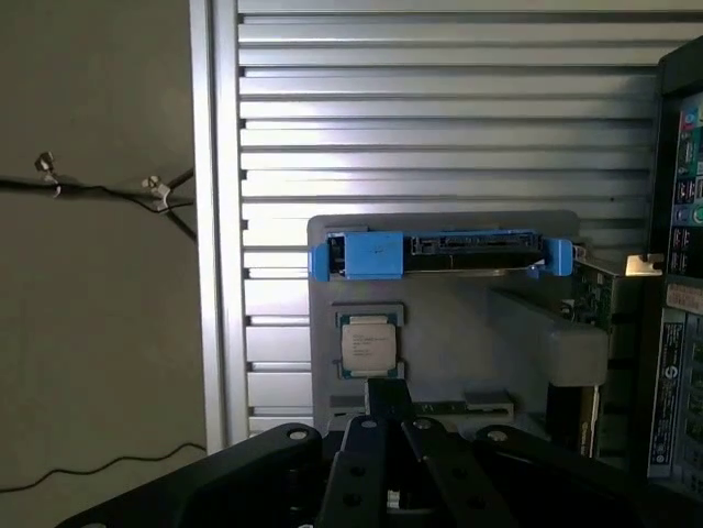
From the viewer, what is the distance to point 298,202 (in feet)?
1.122

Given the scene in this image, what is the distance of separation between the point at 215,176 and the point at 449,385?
0.251m

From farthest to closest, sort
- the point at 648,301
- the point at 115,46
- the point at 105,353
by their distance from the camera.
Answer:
the point at 105,353, the point at 115,46, the point at 648,301

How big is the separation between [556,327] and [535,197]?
0.156 meters

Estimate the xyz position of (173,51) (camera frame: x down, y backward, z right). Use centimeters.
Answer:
(-54.9, -108.0, -44.9)

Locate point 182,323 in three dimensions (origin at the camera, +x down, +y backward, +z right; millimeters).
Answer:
(147, -1154, -450)

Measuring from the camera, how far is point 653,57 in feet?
1.068

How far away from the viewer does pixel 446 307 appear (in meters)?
0.343

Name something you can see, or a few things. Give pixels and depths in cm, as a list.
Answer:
- cpu (367, 342): 33.0 cm

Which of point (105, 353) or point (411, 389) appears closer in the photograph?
point (411, 389)

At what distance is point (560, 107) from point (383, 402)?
30.1 cm

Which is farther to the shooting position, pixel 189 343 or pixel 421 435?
pixel 189 343

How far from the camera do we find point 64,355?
1.179 meters

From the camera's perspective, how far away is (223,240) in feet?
1.134

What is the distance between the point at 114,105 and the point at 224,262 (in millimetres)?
996

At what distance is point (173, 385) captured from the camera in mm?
1175

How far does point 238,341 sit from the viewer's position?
0.351m

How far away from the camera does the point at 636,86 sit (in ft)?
1.079
